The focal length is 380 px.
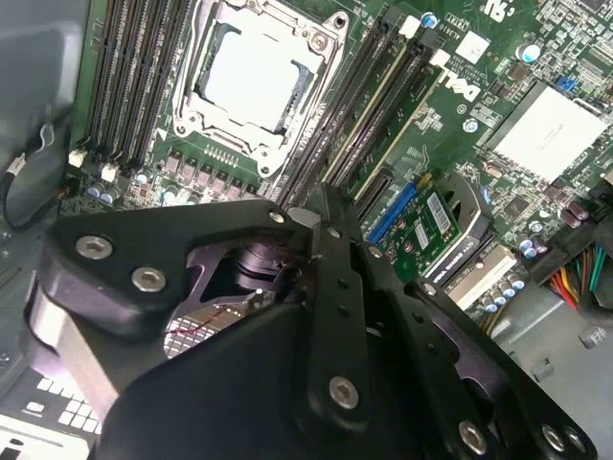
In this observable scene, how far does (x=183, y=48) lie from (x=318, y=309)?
180 millimetres

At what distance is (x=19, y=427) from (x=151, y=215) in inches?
6.35

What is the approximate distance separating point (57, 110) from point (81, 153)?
0.027 meters

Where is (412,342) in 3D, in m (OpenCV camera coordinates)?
(0.024, 0.026, 0.085)

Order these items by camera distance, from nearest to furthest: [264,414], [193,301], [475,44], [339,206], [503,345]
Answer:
[264,414] → [193,301] → [339,206] → [475,44] → [503,345]

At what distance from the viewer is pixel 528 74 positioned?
0.200 meters

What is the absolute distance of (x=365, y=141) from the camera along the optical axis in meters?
0.224

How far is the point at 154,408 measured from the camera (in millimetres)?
54

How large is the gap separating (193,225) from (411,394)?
0.061m

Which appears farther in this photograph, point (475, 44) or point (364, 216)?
point (364, 216)

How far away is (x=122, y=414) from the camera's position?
52 millimetres

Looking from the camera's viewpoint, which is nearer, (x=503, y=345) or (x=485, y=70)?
(x=485, y=70)

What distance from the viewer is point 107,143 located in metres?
0.233

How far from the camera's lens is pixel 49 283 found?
6.7 cm

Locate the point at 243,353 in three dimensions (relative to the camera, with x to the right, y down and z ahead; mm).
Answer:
(-11, 23, 70)

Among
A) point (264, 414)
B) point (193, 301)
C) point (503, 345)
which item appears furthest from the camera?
point (503, 345)

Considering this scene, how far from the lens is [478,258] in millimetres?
265

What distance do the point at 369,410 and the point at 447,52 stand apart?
193mm

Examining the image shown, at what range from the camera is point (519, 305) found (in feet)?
0.912

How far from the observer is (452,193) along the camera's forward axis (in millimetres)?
203

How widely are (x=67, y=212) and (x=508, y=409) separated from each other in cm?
29.0

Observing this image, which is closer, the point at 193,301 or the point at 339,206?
the point at 193,301

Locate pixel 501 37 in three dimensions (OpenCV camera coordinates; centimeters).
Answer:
(10.0, -9.7, 19.2)
